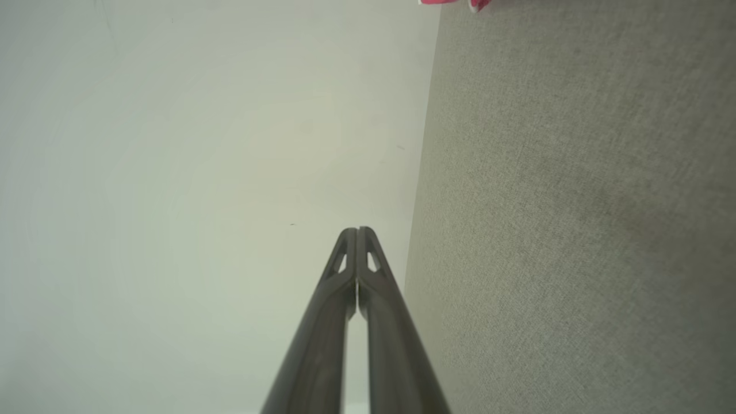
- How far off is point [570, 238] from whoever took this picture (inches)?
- 6.4 inches.
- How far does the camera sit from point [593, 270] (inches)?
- 5.9 inches.
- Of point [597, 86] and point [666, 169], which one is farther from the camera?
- Point [597, 86].
